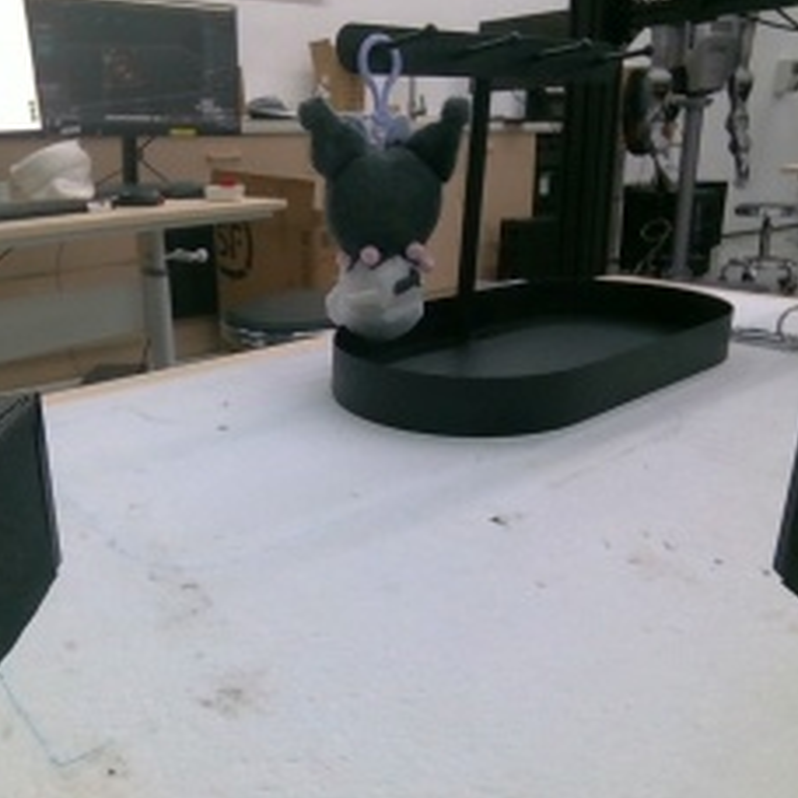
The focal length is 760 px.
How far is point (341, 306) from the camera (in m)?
0.427
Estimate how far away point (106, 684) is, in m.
0.202
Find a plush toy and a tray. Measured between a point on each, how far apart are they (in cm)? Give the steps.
Plush toy: at (386, 173), depth ≈ 39.6 cm
Tray: at (481, 390), depth ≈ 35.6 cm
Offset in the image plane ≈ 12.0 cm
Depth offset = 39.6 - 35.6 = 4.0 cm
Straight-line distance = √(offset in the image plane² + depth offset²) = √(12.0² + 4.0²) = 12.6 cm
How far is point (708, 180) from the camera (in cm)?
381.3
